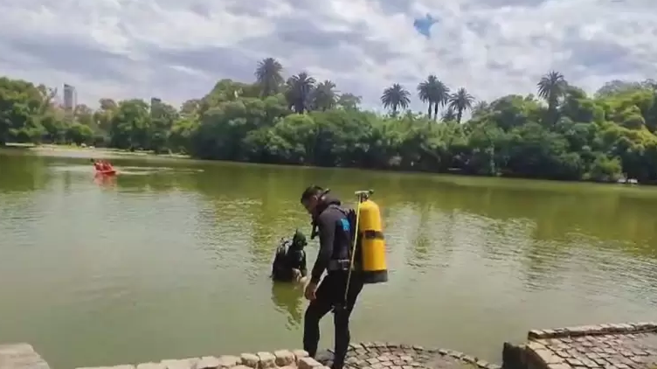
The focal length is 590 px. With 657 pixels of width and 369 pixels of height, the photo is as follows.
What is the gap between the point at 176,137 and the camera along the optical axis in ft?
252

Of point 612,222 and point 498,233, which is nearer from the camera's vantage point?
point 498,233

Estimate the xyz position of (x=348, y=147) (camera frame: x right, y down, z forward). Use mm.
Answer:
(2047, -3880, 61887)

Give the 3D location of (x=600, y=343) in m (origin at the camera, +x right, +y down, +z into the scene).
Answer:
(3.13, 1.83, 6.86)

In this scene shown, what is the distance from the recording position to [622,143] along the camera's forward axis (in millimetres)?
53135

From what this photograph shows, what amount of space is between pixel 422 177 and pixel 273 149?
19.3 metres

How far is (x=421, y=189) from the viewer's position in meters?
36.3

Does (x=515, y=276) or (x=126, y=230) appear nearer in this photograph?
(x=515, y=276)

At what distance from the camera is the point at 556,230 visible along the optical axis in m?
20.5

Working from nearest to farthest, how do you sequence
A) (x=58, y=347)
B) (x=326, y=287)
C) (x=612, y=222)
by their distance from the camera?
(x=326, y=287) < (x=58, y=347) < (x=612, y=222)

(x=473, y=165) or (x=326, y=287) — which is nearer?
(x=326, y=287)

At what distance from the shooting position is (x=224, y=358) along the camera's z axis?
5.32 metres

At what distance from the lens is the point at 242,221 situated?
18.3 m

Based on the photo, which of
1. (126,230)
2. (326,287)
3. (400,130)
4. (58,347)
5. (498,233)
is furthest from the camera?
(400,130)

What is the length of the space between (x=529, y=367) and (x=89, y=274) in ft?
26.1

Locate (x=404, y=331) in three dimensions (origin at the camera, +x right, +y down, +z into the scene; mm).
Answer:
(1083, 2112, 8492)

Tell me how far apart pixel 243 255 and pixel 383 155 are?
162ft

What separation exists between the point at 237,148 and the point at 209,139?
3677mm

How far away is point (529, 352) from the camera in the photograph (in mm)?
6409

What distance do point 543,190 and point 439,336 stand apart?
34.2m

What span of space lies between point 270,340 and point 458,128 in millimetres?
58927

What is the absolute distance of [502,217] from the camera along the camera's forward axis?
23.5 metres

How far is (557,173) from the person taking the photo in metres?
53.8
